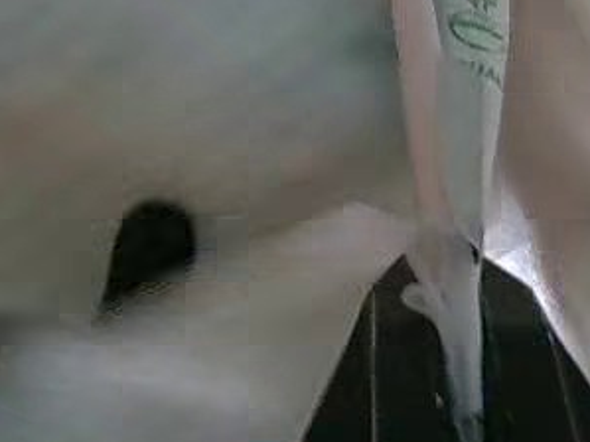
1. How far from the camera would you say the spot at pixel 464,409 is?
7.6 cm.
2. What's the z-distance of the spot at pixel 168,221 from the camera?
67.4 cm.
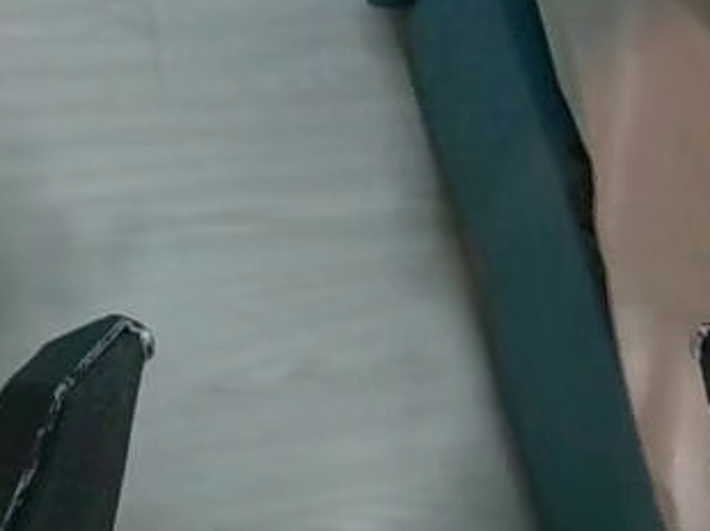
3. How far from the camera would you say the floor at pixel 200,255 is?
79.8 cm.
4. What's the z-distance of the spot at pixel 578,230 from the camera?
61.7 cm.
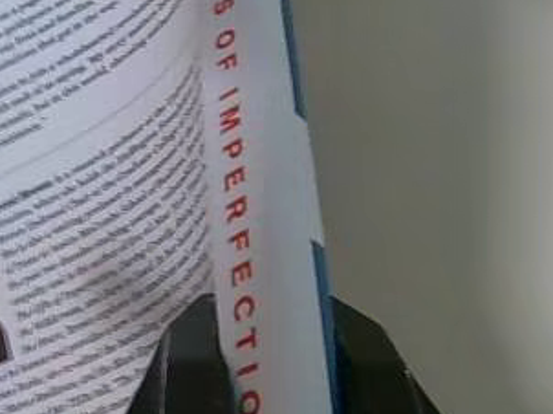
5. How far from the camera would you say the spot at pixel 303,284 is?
8.5 cm.
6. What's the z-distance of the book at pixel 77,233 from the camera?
12.5 cm.
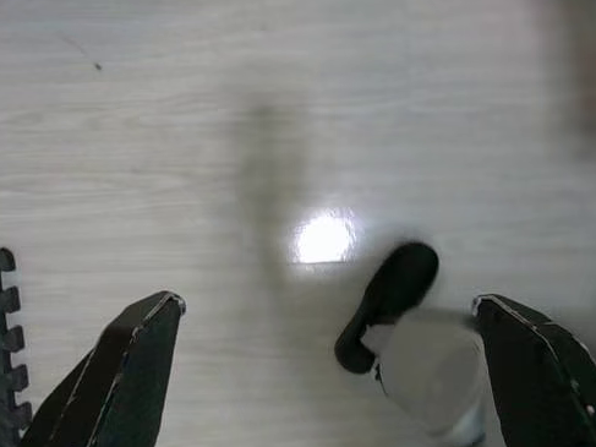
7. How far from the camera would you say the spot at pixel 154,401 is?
8.8 cm.
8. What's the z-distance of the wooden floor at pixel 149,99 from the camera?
62.5 cm.
